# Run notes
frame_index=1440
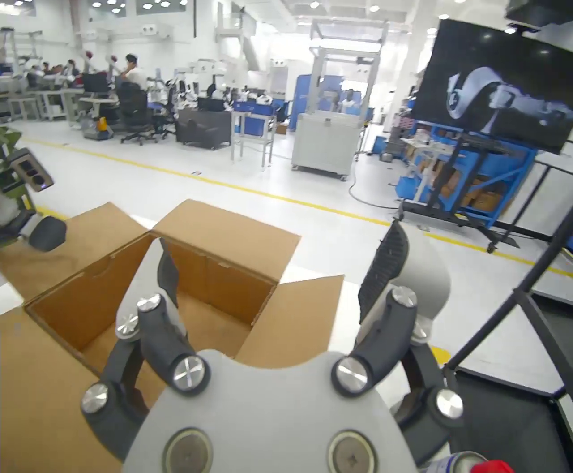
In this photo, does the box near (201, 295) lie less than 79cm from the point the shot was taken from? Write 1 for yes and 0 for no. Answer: 1
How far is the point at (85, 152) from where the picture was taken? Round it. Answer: 307cm
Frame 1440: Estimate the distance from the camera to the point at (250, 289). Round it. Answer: 40cm
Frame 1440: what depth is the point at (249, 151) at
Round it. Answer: 427cm
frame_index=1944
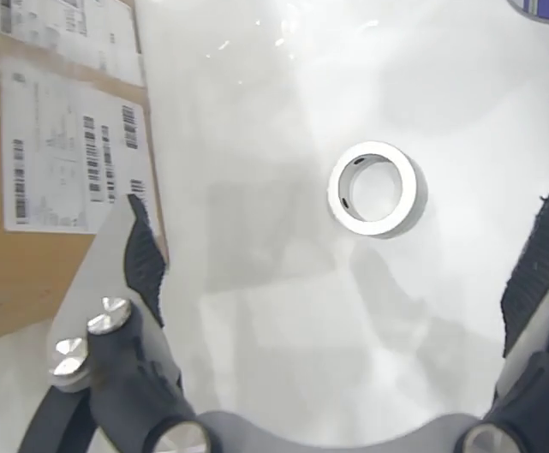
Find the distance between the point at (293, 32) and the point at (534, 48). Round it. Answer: 14cm
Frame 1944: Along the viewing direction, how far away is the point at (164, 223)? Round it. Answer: 30cm
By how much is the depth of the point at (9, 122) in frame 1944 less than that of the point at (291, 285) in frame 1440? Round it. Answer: 12cm
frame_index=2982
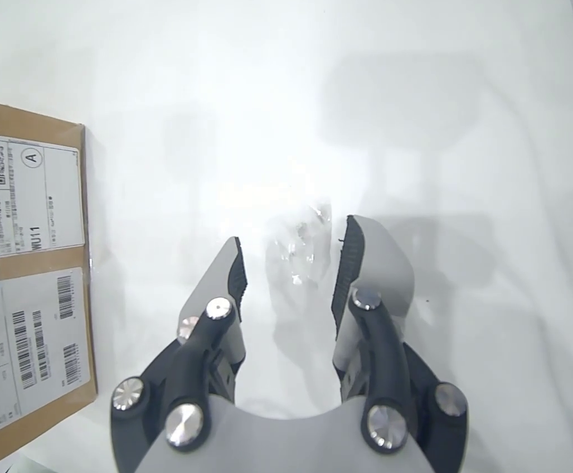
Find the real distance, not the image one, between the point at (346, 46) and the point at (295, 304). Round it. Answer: 13cm
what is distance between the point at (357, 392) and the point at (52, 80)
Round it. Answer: 31cm
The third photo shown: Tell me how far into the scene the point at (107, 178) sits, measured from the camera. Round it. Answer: 20cm
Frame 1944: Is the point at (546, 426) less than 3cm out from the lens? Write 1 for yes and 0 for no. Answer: 0
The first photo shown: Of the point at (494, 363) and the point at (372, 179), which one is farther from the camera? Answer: the point at (372, 179)
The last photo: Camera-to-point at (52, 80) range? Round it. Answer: 21cm
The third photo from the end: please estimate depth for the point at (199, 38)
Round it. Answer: 494cm
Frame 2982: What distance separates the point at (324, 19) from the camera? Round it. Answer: 13cm
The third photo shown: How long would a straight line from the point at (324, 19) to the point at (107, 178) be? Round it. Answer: 18cm
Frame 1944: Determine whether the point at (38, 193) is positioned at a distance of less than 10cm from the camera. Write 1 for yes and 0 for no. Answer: 0
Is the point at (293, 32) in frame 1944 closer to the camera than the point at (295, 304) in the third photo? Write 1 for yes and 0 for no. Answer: 0
